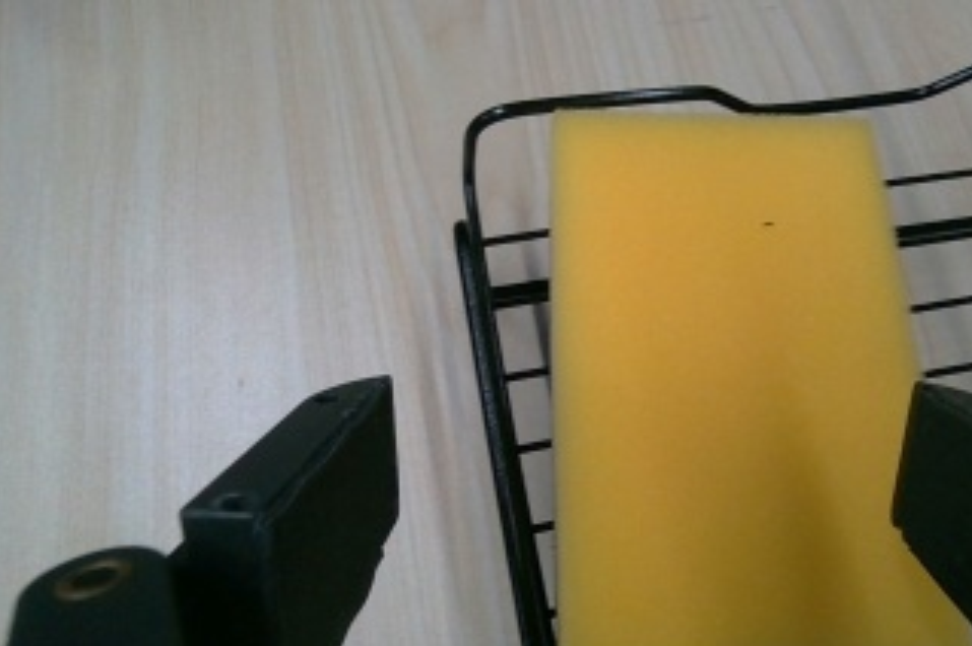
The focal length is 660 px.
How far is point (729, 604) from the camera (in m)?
0.12
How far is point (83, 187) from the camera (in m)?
0.20
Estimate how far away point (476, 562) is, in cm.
17.2
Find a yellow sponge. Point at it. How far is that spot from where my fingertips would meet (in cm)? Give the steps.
Where the fingertips would meet: at (633, 403), depth ≈ 11.2 cm
Yellow sponge: at (735, 370), depth ≈ 12.9 cm
Forward = object depth - fingertip depth = 12.9 - 11.2 = 1.7 cm
Right of the fingertips ≈ 2.1 cm
Down from the fingertips ≈ -0.6 cm
Straight-line distance = √(forward² + right² + down²) = √(1.7² + 2.1² + (-0.6)²) = 2.8 cm
